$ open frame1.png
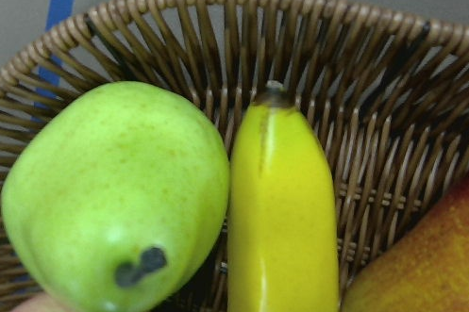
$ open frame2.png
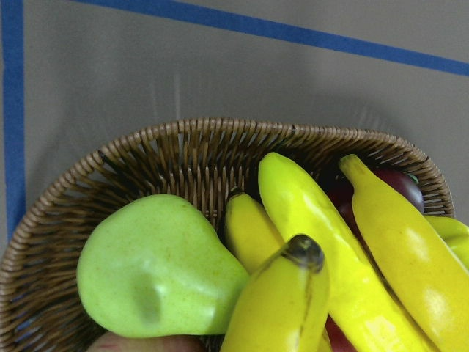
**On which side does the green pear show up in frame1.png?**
left

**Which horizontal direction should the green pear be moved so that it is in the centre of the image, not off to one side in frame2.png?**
right

